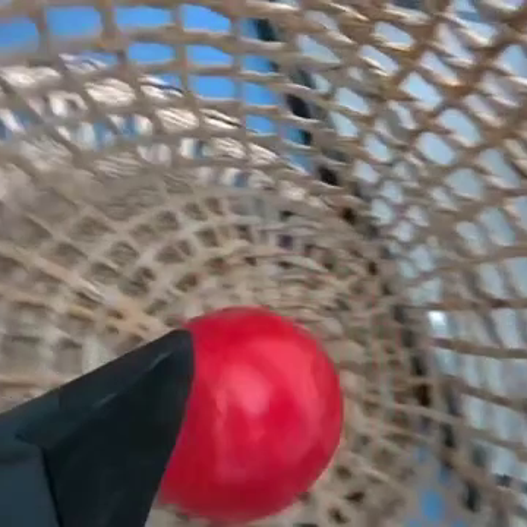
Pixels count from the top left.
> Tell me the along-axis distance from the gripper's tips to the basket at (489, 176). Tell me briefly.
The along-axis distance from the fingertips to the basket at (489, 176) works out to 4.8 inches.
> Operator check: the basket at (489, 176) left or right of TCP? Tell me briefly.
To bring the tool in line with the basket at (489, 176), nudge it right.
